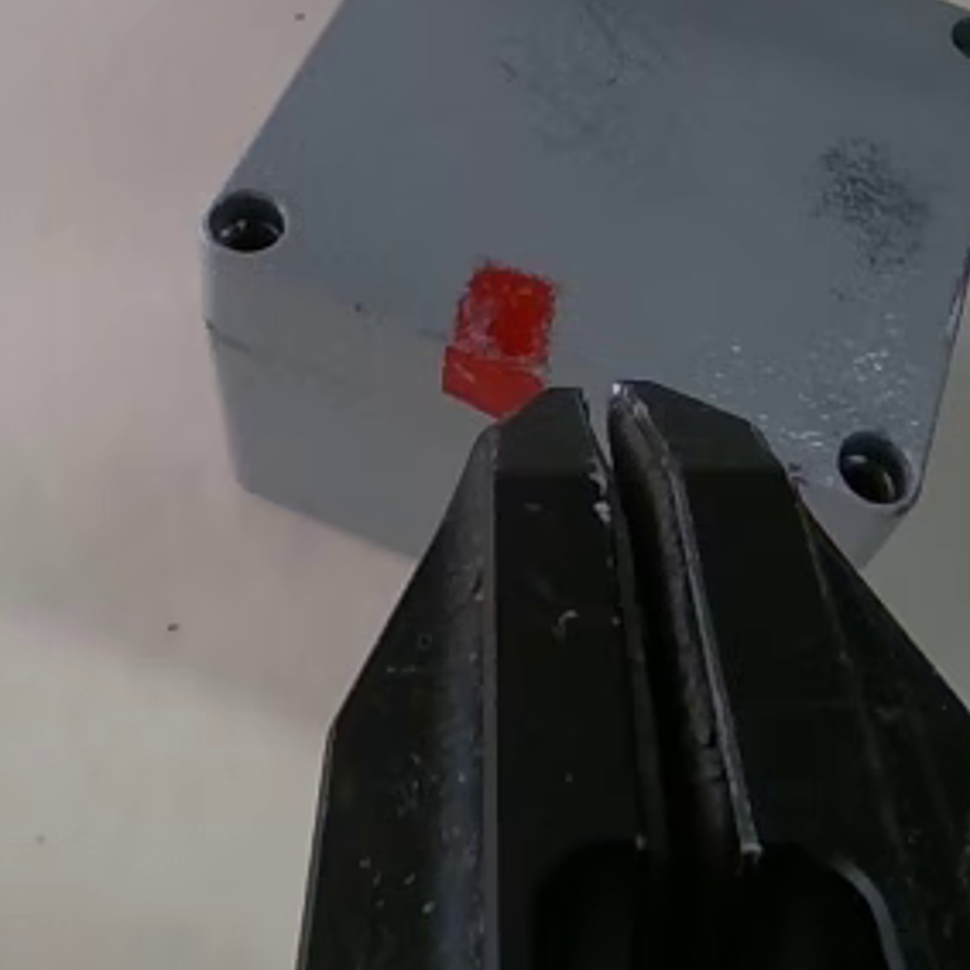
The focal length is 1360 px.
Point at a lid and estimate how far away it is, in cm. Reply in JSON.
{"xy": [625, 138], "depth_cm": 14.6}
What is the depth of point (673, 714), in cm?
6.6
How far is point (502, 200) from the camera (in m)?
0.141
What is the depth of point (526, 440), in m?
0.082
